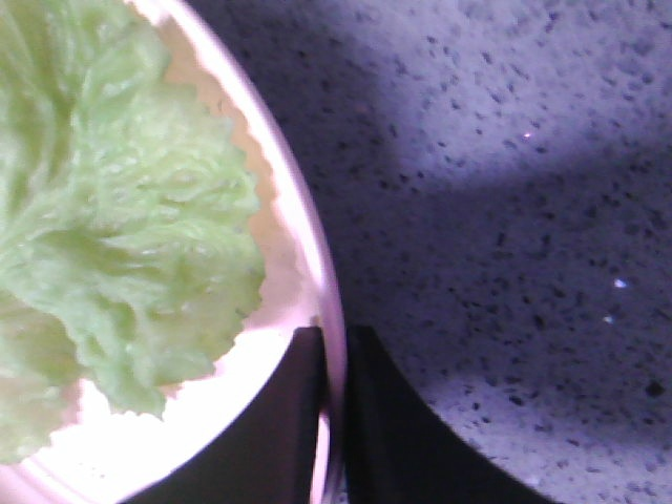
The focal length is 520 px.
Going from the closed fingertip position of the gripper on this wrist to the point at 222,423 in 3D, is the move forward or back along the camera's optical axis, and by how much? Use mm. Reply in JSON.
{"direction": "forward", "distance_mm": 24}

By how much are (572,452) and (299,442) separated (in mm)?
73

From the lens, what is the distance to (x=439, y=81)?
11.0 centimetres

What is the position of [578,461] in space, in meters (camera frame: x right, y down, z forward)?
(0.053, 0.050, 0.114)

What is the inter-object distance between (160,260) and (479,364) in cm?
7.7

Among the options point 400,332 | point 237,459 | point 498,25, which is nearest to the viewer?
point 237,459

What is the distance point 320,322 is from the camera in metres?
0.11

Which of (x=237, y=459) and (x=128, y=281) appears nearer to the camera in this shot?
(x=237, y=459)

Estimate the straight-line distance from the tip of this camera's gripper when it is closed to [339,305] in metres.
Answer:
0.02

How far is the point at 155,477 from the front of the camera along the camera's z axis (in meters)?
0.16

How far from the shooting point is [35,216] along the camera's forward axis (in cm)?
12.3

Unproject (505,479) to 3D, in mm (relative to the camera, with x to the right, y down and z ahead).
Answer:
(21, 30, 64)

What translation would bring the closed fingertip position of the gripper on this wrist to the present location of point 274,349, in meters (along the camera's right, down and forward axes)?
(-0.015, -0.002, 0.008)

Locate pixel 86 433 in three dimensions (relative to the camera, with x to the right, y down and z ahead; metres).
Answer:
(-0.078, 0.062, 0.164)

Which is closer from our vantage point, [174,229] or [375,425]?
[375,425]

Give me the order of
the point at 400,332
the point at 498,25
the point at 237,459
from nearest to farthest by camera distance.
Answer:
the point at 237,459, the point at 498,25, the point at 400,332

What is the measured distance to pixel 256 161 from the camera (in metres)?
0.11

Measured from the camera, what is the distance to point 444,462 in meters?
0.07

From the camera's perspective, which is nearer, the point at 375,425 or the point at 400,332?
the point at 375,425

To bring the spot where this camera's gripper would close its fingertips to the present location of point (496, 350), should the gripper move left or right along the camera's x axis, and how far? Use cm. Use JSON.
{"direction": "right", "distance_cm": 3.6}

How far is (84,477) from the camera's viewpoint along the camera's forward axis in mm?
174

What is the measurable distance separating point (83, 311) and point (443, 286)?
8.3 cm

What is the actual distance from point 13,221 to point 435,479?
0.11 m

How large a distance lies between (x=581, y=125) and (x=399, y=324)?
5.8 cm

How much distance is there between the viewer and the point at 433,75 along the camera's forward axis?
110 mm

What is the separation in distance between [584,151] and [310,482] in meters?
0.08

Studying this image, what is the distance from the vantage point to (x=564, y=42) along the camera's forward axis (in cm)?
10.0
